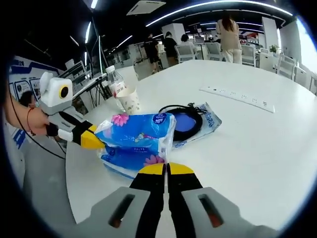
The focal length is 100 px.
Is it the spot at (209, 71) or the spot at (226, 77) that's closer to the camera?

spot at (226, 77)

Which sits in front relative to the camera, the spot at (87, 119) or the spot at (177, 72)?

spot at (87, 119)

I want to know how far the spot at (235, 108) is from the camera. Answer in inches. Leave out the unit.

9.7

Which one is farther, camera-wise: the spot at (84, 54) or the spot at (115, 59)?

spot at (115, 59)

